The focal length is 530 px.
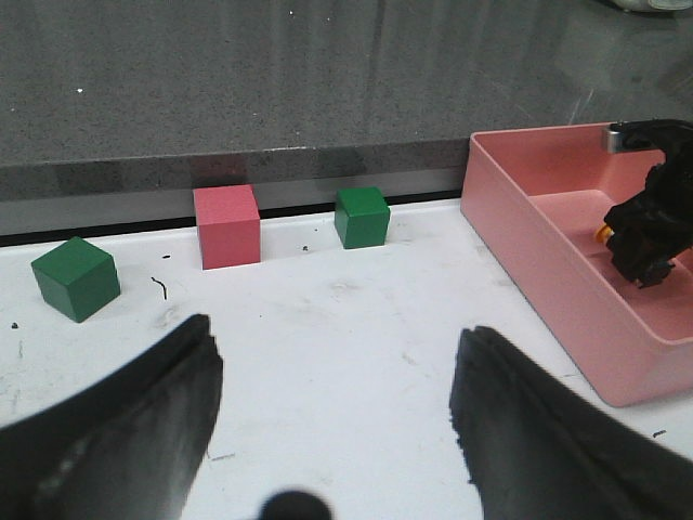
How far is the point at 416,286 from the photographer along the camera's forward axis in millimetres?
558

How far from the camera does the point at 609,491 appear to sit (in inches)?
2.57

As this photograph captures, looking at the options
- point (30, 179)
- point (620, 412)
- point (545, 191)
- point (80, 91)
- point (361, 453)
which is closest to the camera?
point (361, 453)

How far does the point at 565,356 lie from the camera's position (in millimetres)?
504

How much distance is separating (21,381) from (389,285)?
0.337 meters

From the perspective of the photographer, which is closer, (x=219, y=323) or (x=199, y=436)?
(x=199, y=436)

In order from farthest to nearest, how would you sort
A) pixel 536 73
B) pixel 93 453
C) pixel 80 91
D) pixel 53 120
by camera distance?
pixel 536 73 → pixel 80 91 → pixel 53 120 → pixel 93 453

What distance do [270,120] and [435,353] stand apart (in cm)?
31.6

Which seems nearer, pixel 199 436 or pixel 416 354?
pixel 199 436

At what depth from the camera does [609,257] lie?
2.035 ft

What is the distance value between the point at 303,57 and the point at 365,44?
4.58 inches

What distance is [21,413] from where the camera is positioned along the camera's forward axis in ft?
1.345

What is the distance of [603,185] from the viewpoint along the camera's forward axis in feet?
2.386

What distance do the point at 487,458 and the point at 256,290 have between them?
1.476 ft

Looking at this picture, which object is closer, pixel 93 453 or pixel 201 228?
pixel 93 453

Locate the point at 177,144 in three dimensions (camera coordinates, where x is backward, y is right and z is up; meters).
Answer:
(-0.548, -0.175, 0.094)

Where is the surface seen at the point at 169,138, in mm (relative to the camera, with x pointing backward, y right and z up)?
(-558, -186, 102)

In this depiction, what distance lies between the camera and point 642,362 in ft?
1.375

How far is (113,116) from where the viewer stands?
578 millimetres

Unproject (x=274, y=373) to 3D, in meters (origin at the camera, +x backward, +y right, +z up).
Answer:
(-0.459, -0.063, -0.119)

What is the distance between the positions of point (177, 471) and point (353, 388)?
1.241 ft

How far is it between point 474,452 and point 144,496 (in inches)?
2.34

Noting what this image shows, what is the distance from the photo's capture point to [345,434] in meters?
0.422
